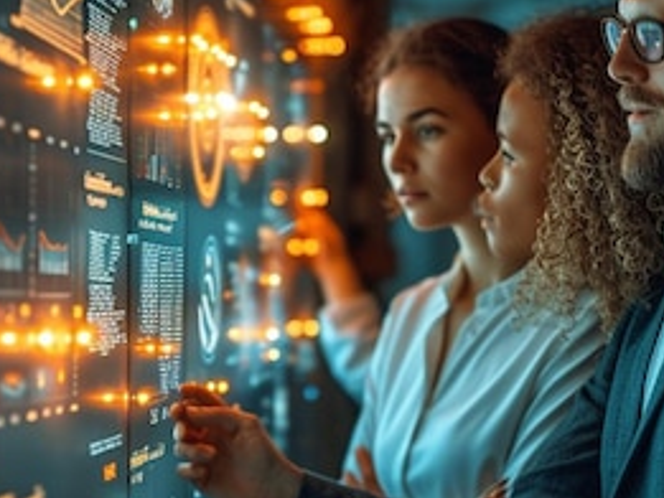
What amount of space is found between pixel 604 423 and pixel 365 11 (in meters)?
2.78

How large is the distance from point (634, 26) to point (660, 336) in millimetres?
369

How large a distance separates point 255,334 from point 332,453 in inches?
62.2

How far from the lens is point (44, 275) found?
140 cm

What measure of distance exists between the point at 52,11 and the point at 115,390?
431mm

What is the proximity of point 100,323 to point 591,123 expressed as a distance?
100 centimetres

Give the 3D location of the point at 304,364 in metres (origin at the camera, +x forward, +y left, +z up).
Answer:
(3.38, 0.06, -0.24)

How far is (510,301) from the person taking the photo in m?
2.47

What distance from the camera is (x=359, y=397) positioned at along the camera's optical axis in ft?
11.2

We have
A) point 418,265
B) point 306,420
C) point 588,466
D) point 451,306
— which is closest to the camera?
point 588,466

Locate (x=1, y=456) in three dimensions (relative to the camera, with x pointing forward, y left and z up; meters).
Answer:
(1.28, 0.26, -0.16)

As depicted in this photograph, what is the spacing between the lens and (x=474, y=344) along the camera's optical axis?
8.25ft

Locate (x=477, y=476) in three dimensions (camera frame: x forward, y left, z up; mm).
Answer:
(2432, -212, -334)

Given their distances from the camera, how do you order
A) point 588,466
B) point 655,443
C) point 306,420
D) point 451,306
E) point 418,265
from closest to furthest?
point 655,443, point 588,466, point 451,306, point 306,420, point 418,265

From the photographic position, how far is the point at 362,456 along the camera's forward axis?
2.78 metres

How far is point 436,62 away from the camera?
8.73 ft

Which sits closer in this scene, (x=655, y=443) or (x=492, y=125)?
(x=655, y=443)

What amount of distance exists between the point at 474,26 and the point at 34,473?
5.01 ft

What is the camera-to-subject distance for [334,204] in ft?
13.3

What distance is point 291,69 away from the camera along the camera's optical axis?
123 inches

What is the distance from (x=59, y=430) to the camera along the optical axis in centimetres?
146

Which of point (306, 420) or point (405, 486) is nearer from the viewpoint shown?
point (405, 486)
